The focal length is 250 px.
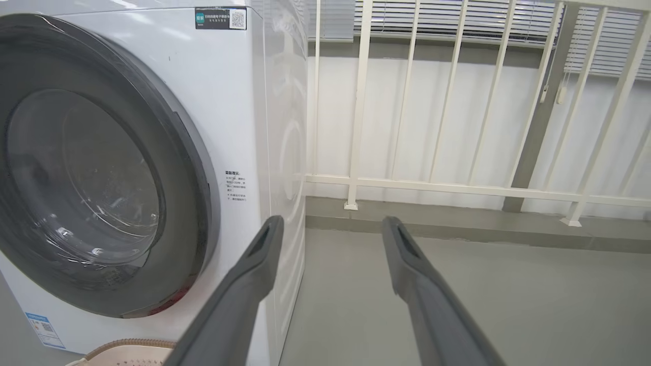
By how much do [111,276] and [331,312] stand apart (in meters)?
0.539

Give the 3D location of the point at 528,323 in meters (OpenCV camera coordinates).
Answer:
(0.594, 0.410, 0.687)

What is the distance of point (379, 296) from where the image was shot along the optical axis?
0.786 metres

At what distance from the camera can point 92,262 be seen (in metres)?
0.436

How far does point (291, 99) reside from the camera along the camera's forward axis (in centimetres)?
50.1

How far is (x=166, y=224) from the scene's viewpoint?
0.359 metres

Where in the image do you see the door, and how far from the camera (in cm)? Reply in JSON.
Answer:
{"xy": [96, 188], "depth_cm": 44.2}

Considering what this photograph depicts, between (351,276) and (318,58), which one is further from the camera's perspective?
(318,58)

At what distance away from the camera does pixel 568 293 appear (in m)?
0.792

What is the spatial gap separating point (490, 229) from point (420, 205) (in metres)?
0.333

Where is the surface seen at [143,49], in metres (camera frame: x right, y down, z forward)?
(-0.228, -0.169, 0.312)

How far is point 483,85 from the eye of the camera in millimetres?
1085

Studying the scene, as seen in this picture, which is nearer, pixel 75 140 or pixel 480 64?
pixel 75 140

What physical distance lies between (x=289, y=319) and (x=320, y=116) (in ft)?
2.777

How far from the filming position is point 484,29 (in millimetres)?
1005

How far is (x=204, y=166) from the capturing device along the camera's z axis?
1.095 feet

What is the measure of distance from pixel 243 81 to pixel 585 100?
1.452 metres

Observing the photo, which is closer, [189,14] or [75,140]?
[189,14]

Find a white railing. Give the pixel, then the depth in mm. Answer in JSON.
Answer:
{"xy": [457, 188], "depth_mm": 1156}
